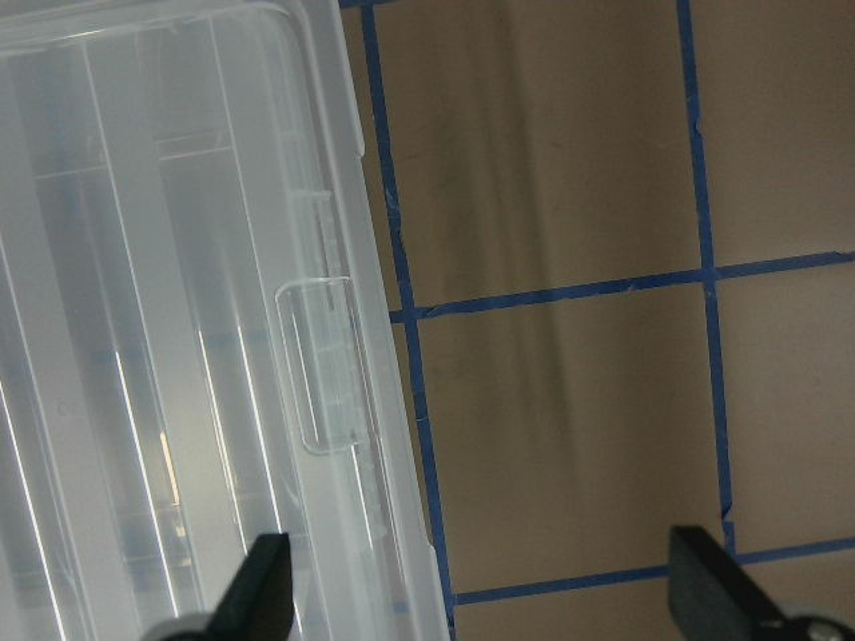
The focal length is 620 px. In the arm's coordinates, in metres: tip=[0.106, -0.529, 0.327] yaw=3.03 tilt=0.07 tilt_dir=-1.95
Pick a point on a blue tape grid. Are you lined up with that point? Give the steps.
Blue tape grid: pixel (708, 277)
Where the gripper would land: (439, 373)
Offset right in the picture: about 0.213 m
Offset up in the picture: about 0.073 m
Picture right, in the arm's axes = (cos(yaw), sin(yaw)) = (cos(3.03), sin(3.03)) = (-0.994, 0.111)
Picture up, in the arm's axes = (-sin(yaw), cos(yaw)) = (-0.111, -0.994)
Move = offset right * picture right + offset up * picture up = 0.213 * (-0.994, 0.111) + 0.073 * (-0.111, -0.994) = (-0.220, -0.049) m
Goal = tip + move = (0.106, -0.529) + (-0.220, -0.049) = (-0.114, -0.578) m
Distance to move = sqrt((-0.220)^2 + (-0.049)^2) = 0.225 m
Lined up (within 0.02 m)? 0.225 >= 0.02, so no
